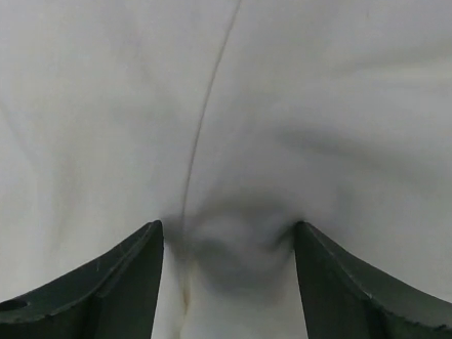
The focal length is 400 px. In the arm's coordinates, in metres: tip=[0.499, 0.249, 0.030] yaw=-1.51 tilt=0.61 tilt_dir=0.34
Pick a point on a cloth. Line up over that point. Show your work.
Cloth: at (229, 85)
Where the gripper would land: (231, 225)
Offset right in the picture: about -0.001 m
Offset up in the picture: about 0.052 m
Picture right, in the arm's axes = (cos(yaw), sin(yaw)) = (cos(-1.51), sin(-1.51)) = (0.061, -0.998)
Picture up, in the arm's axes = (-sin(yaw), cos(yaw)) = (0.998, 0.061)
Move = offset right * picture right + offset up * picture up = -0.001 * (0.061, -0.998) + 0.052 * (0.998, 0.061) = (0.052, 0.004) m
Goal = tip + move = (0.499, 0.249) + (0.052, 0.004) = (0.551, 0.253) m
Length of the move = sqrt(0.052^2 + 0.004^2) = 0.052 m
Lined up to begin with (within 0.02 m)? 0.052 >= 0.02, so no
